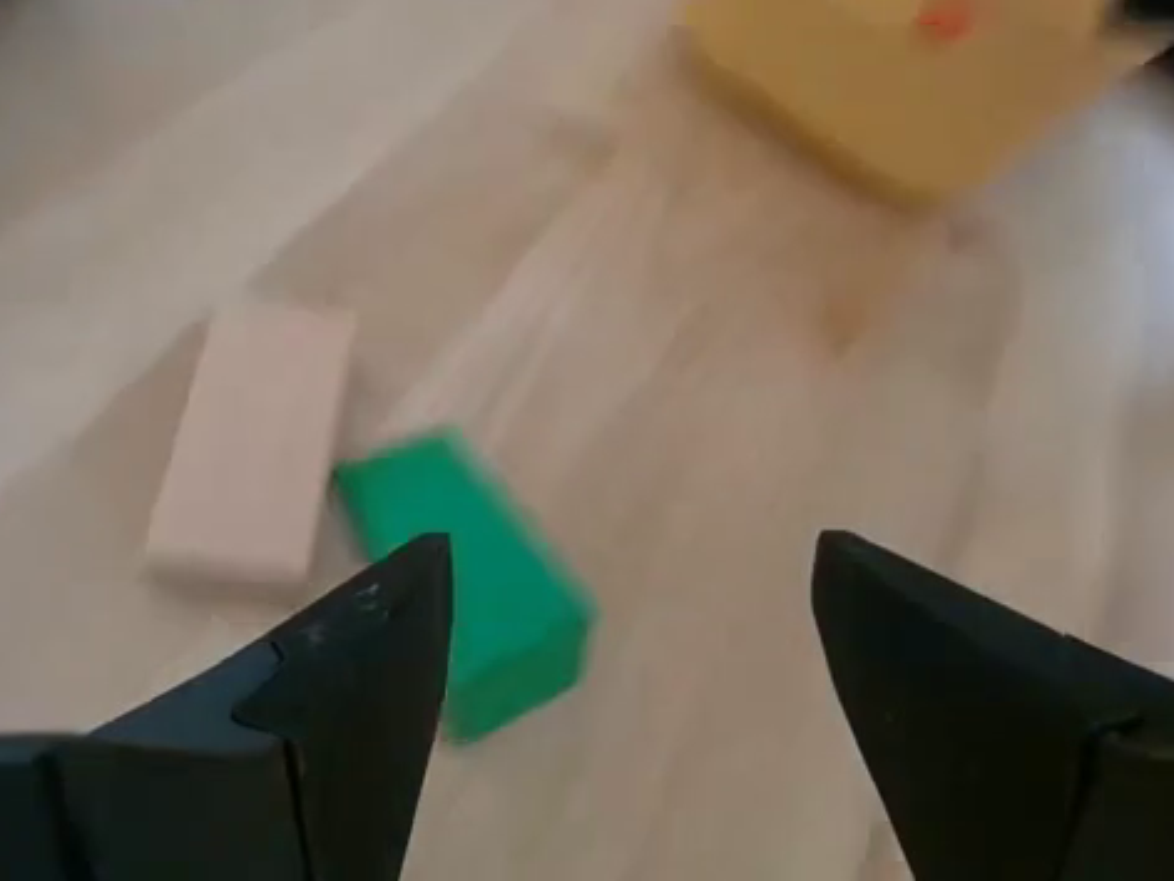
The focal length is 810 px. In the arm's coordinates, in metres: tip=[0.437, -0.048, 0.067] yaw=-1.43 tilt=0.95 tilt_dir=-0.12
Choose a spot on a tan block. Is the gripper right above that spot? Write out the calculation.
Tan block: pixel (235, 518)
Going straight down, the gripper lands at: (525, 672)
Error right in the image ≈ -0.055 m
Error up in the image ≈ 0.024 m
Image right, in the arm's axes = (cos(yaw), sin(yaw)) = (cos(-1.43), sin(-1.43)) = (0.140, -0.990)
Image up, in the arm's axes = (-sin(yaw), cos(yaw)) = (0.990, 0.140)
Move = error right * image right + error up * image up = -0.055 * (0.140, -0.990) + 0.024 * (0.990, 0.140) = (0.016, 0.058) m
Target = tip + move = (0.437, -0.048) + (0.016, 0.058) = (0.453, 0.010) m
Distance to move = sqrt(0.016^2 + 0.058^2) = 0.060 m
Lined up (within 0.02 m)? 0.060 >= 0.02, so no
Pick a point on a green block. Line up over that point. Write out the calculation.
Green block: pixel (416, 491)
Going straight down, the gripper lands at: (525, 672)
Error right in the image ≈ -0.022 m
Error up in the image ≈ 0.036 m
Image right, in the arm's axes = (cos(yaw), sin(yaw)) = (cos(-1.43), sin(-1.43)) = (0.140, -0.990)
Image up, in the arm's axes = (-sin(yaw), cos(yaw)) = (0.990, 0.140)
Move = error right * image right + error up * image up = -0.022 * (0.140, -0.990) + 0.036 * (0.990, 0.140) = (0.033, 0.027) m
Target = tip + move = (0.437, -0.048) + (0.033, 0.027) = (0.470, -0.021) m
Distance to move = sqrt(0.033^2 + 0.027^2) = 0.043 m
Lined up to begin with (within 0.02 m)? 0.043 >= 0.02, so no
